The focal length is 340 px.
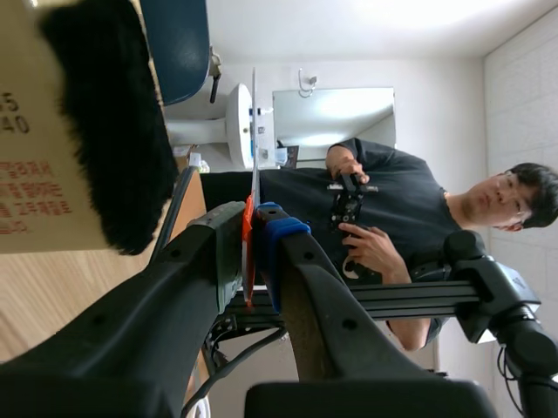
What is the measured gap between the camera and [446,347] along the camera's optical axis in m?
2.544

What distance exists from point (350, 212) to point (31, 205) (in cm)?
76.9

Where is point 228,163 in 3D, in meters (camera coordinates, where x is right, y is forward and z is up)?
(-0.373, 2.311, 0.296)

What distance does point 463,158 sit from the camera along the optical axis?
2519 millimetres

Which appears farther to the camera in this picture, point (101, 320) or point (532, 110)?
point (532, 110)

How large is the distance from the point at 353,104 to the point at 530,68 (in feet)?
3.808

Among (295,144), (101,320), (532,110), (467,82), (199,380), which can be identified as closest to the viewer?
(101,320)

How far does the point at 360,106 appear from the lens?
274.2 cm

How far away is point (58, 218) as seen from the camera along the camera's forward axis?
0.140 metres

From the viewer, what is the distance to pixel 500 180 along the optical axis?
960 mm

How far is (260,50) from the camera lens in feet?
7.787

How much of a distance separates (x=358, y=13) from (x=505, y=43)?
1.116 m

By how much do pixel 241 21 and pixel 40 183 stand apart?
221.5 cm

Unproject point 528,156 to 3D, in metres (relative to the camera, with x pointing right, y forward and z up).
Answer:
(1.537, 2.118, 0.319)

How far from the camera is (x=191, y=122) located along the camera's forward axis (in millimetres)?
2261

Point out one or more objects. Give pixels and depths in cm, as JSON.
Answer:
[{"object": "person", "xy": [384, 210], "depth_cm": 97.9}]

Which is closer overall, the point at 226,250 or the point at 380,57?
the point at 226,250

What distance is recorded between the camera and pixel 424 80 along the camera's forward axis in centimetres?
253.2
